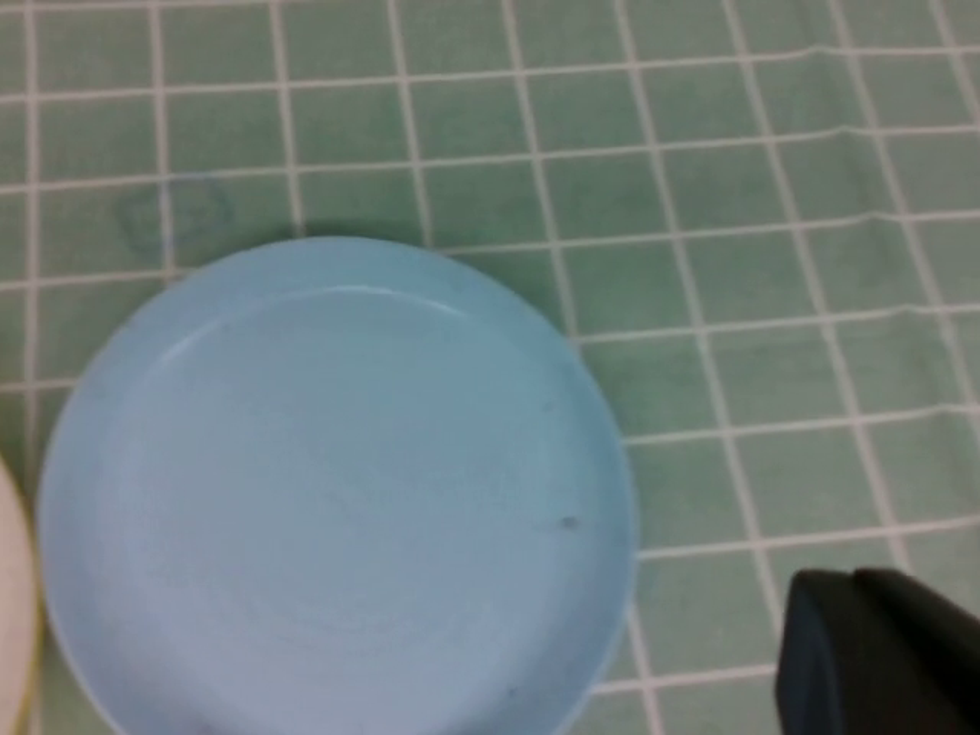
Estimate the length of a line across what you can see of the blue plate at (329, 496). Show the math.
Physical size ≈ 19.7 cm
Edges: (40, 486), (631, 486)
Size in the image = 631 − 40 = 591 px
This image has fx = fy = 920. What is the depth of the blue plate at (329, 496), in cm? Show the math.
Distance from the camera = focal length × physical size / size in the image = 920 × 19.7 / 591 = 30.7 cm
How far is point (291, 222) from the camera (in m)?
0.365
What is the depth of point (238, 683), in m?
0.300
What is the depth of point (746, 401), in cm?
35.4
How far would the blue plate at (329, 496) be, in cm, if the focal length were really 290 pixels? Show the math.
Distance from the camera = focal length × physical size / size in the image = 290 × 19.7 / 591 = 9.7 cm
